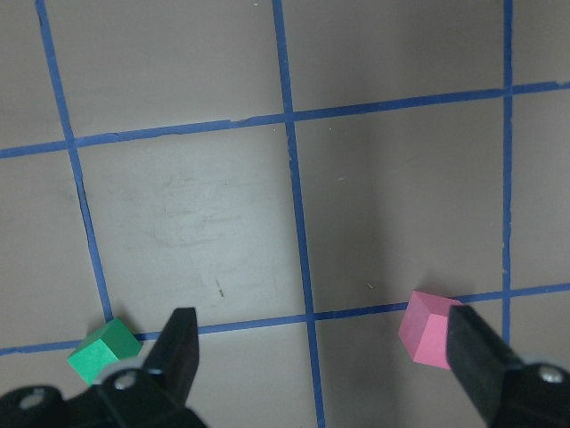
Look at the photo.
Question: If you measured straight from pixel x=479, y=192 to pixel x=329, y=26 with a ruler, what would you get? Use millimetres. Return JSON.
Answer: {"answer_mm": 248}

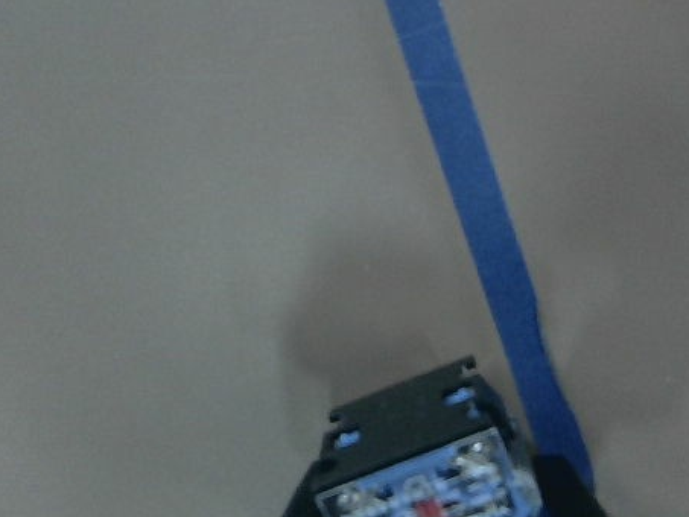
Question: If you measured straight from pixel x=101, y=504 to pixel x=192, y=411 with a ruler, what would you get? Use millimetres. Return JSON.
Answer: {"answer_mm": 36}

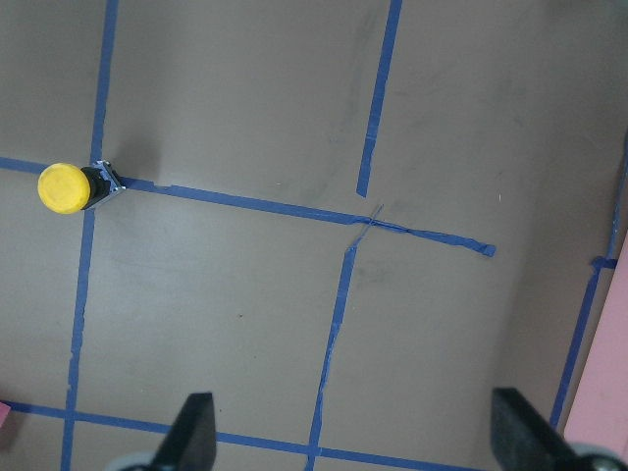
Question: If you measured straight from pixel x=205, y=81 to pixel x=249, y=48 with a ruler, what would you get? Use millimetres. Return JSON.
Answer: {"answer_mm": 49}

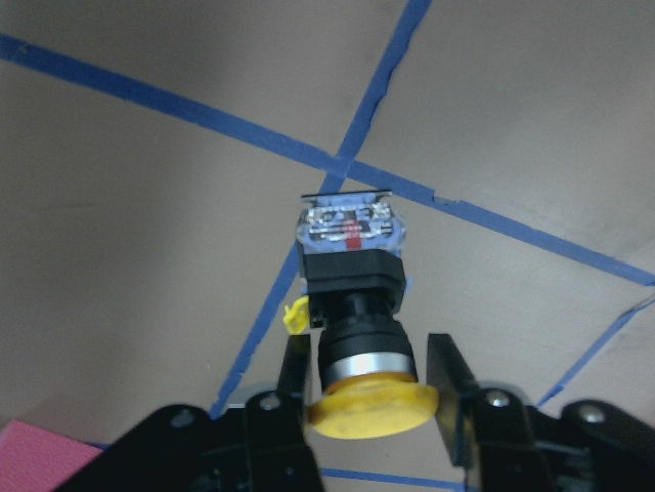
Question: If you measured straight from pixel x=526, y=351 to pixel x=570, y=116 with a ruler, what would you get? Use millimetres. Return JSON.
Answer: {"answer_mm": 180}

